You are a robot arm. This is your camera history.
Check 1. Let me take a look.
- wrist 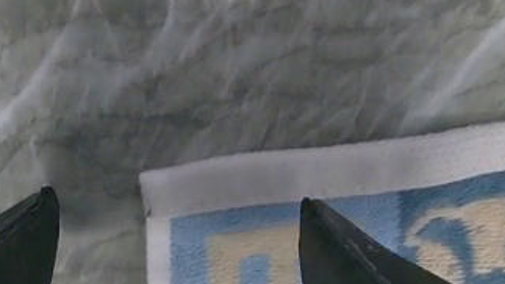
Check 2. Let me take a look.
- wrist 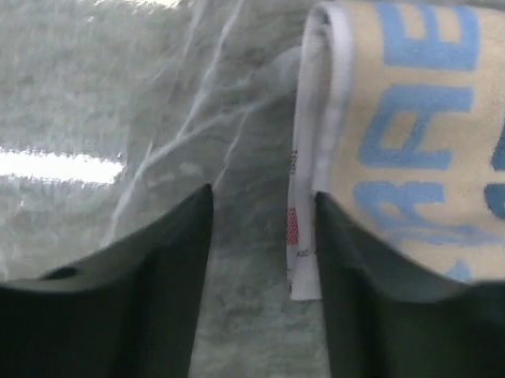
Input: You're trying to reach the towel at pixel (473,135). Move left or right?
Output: right
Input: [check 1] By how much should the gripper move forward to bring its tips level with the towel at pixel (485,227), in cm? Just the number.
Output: 1.1
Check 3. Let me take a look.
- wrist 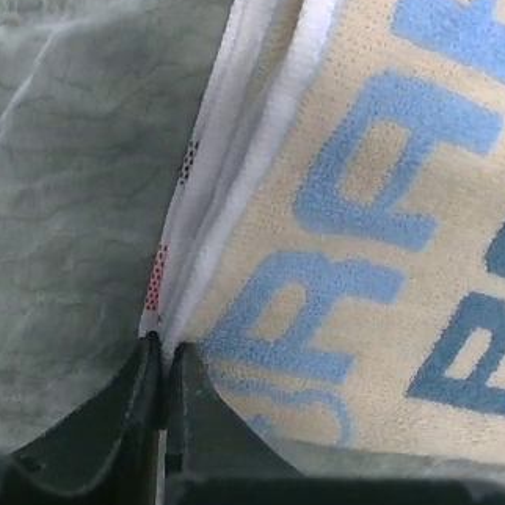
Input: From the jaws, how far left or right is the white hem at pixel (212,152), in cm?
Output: right 1.0
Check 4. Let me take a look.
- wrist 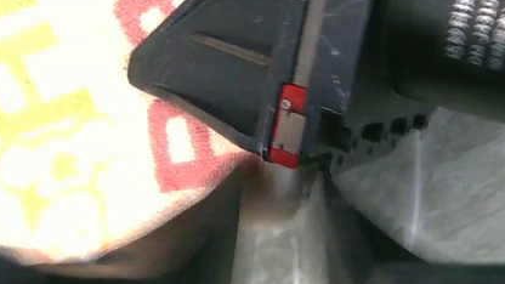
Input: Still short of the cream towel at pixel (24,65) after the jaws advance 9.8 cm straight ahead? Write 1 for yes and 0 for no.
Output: 0
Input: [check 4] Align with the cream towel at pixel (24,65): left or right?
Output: left
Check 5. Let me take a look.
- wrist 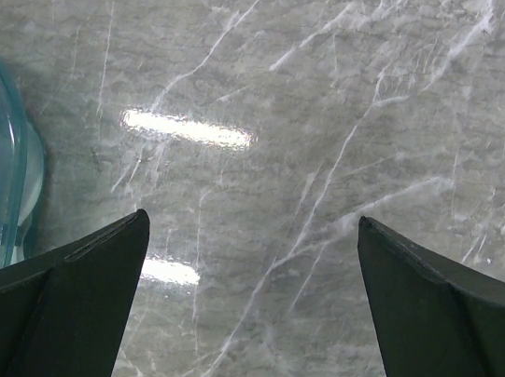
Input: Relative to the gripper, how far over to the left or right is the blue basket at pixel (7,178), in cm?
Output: left 12.7
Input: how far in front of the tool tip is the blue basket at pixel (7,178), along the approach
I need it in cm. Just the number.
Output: 3.6
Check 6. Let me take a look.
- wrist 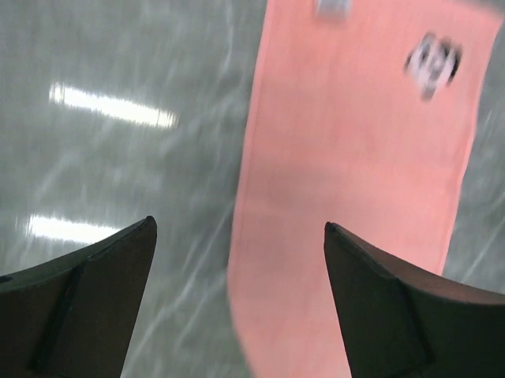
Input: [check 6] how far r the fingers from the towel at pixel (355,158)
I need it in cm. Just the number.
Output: 19.8
